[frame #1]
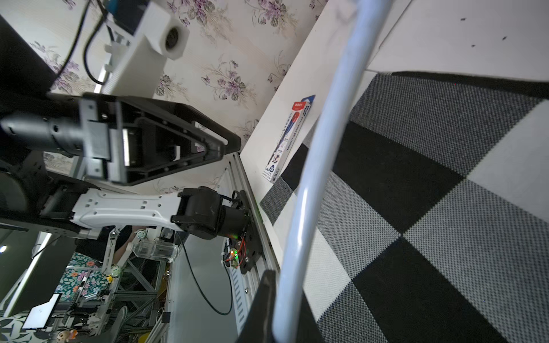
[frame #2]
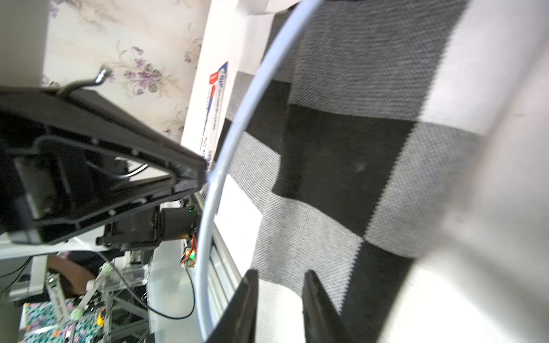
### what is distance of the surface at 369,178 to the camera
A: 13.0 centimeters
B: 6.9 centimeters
A

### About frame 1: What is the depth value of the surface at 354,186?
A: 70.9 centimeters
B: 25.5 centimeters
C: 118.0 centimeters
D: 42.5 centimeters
B

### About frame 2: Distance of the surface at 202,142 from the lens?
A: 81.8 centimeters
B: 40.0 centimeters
B

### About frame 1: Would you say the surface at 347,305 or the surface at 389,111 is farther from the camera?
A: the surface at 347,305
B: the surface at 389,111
B

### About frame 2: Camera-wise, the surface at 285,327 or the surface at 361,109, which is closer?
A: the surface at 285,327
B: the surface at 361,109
B

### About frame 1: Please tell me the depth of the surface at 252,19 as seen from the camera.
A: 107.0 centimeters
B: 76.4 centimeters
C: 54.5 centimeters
C

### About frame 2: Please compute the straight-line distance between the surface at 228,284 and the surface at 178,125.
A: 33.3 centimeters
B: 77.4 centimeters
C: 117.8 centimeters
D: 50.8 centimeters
D

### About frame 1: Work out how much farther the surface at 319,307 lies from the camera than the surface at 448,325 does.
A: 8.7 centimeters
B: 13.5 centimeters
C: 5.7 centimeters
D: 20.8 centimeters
A

